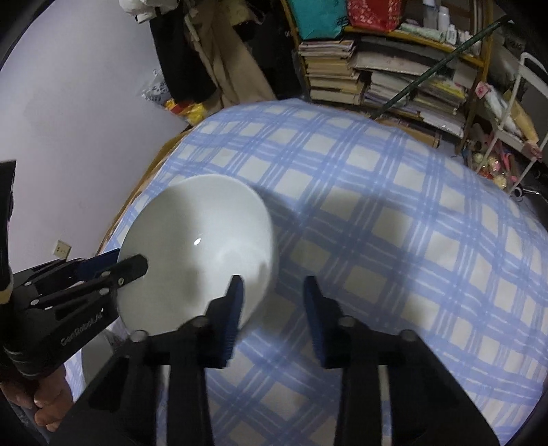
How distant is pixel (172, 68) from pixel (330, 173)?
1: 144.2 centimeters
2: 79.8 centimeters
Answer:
2: 79.8 centimeters
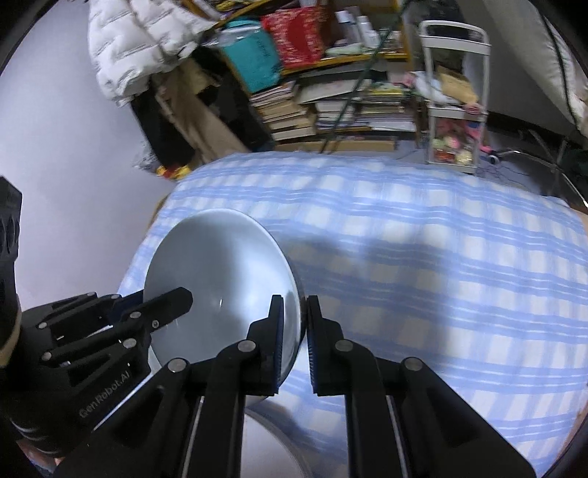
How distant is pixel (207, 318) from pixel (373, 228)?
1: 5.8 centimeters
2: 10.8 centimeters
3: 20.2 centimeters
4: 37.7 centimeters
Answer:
3: 20.2 centimeters
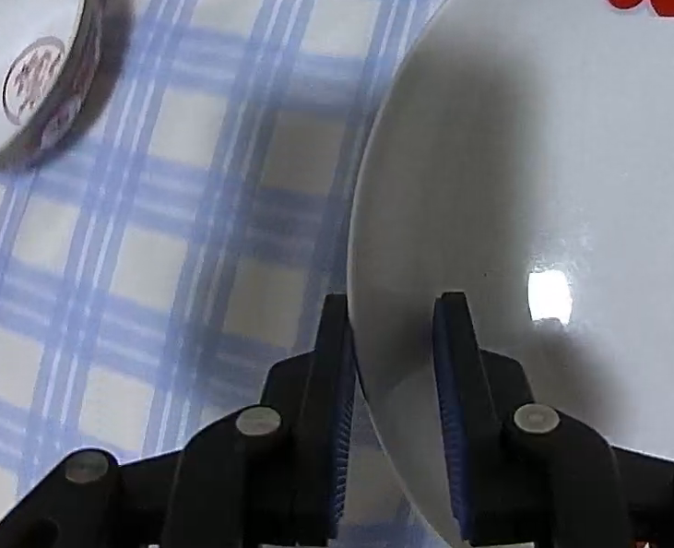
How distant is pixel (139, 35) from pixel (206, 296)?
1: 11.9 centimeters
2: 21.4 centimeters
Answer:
1: 11.9 centimeters
